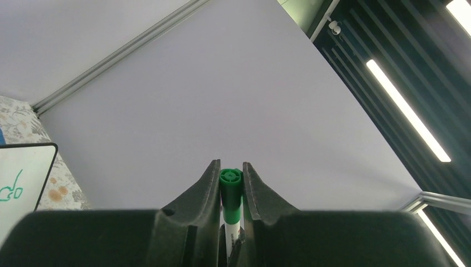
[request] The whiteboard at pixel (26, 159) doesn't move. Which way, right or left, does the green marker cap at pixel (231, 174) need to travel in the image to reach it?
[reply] left
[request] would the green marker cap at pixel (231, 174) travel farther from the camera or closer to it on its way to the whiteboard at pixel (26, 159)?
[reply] farther
